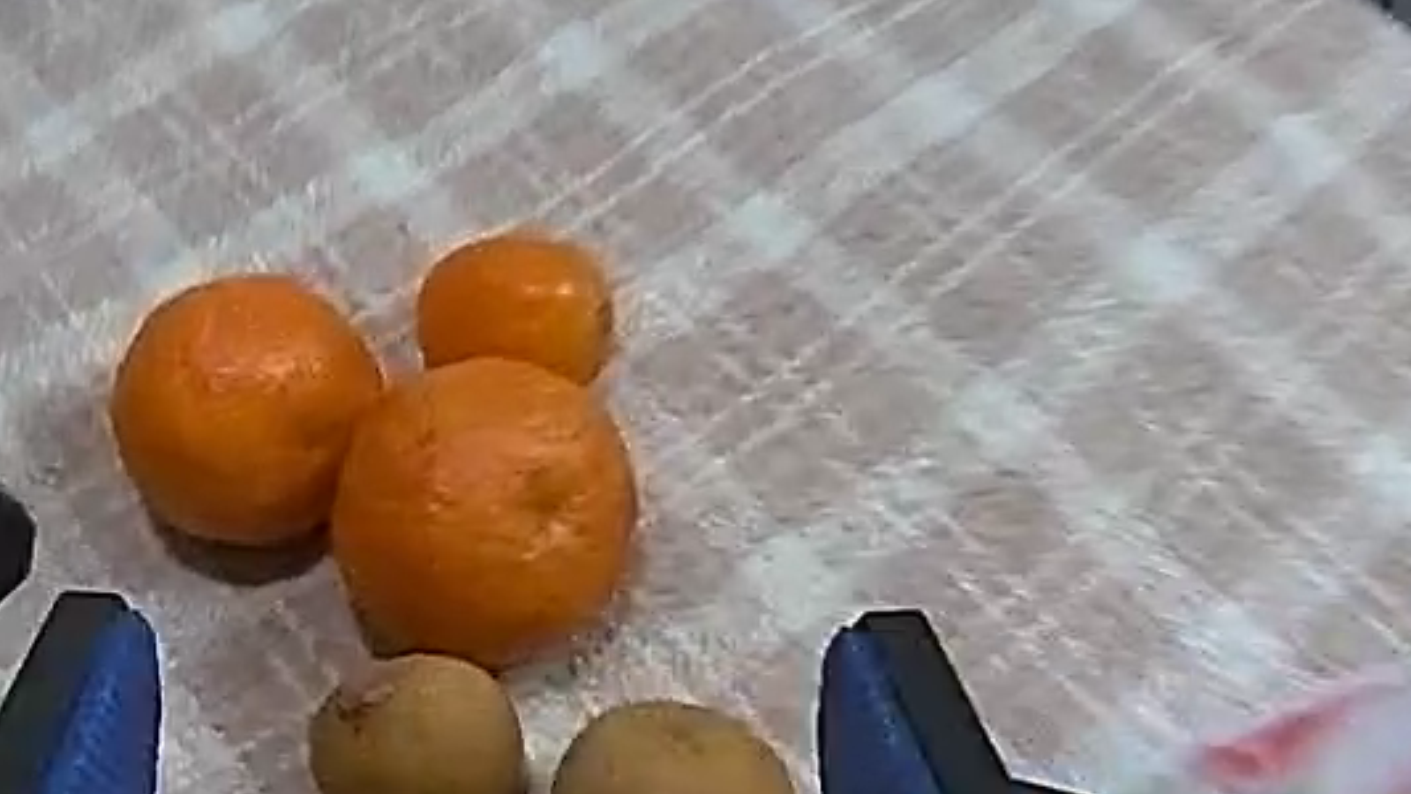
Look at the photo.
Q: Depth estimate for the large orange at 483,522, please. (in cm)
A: 19.5
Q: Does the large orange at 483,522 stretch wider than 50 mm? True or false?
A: false
